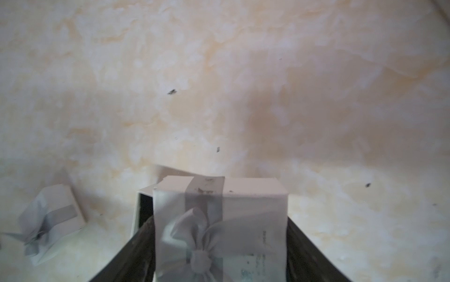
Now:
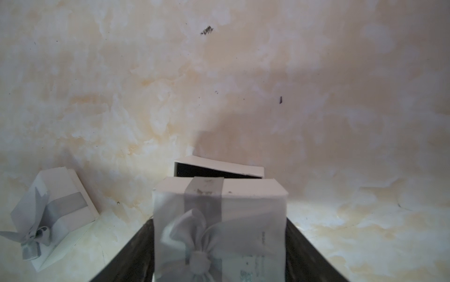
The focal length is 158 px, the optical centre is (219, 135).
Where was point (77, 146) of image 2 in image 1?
[73, 167]
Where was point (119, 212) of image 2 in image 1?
[101, 222]
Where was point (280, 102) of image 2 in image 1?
[218, 151]
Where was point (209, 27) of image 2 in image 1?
[174, 90]
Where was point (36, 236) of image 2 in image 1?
[37, 238]
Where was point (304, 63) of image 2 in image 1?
[234, 125]
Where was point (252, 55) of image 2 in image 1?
[201, 114]
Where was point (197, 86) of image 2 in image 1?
[163, 132]
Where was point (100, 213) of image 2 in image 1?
[86, 222]
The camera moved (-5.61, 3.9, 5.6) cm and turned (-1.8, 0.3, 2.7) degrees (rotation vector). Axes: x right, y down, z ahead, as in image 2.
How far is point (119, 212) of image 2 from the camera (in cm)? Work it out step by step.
In image 1: (101, 222)
Lens distortion: small, but non-square pixels can throw off triangulation
Depth by eye ≈ 18.8 cm
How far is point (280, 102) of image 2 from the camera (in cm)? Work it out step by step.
In image 1: (218, 151)
Lens distortion: small
Corrected for the turn = (218, 151) rotated by (1.8, -0.3, -2.7) degrees = (218, 146)
Parallax in x = 218 - 280 = -62 px
Pixels from centre = 218 - 219 = -1 px
Depth = (focal length × move right - pixels from centre × move ahead) / parallax = (158 × (-5.61) - (-1) × 5.6) / (-62) = (-886.38 - (-5.6)) / (-62) = -880.78 / (-62) = 14.2 cm
